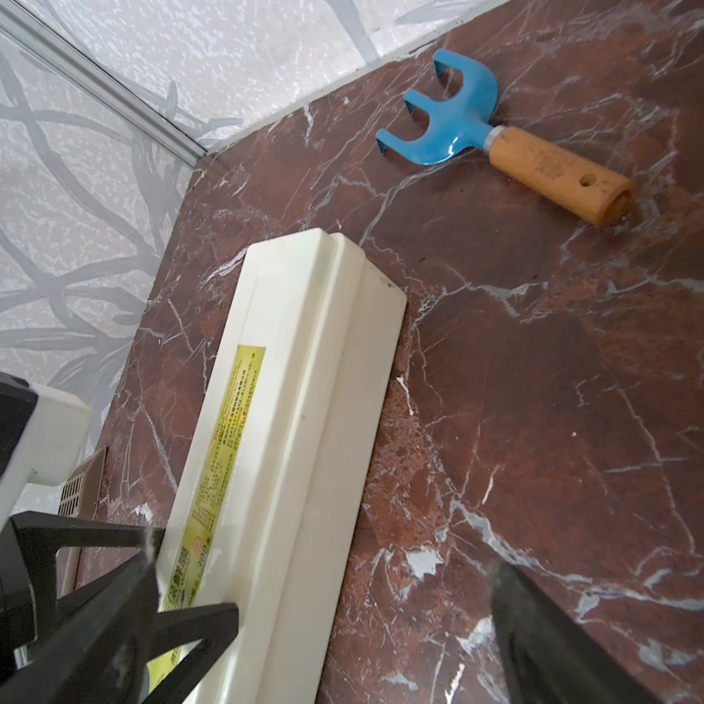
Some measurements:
- How far are the fingers' ends from the yellow-green label near [212, 487]? Give it in metres.
- Close to 0.138 metres.
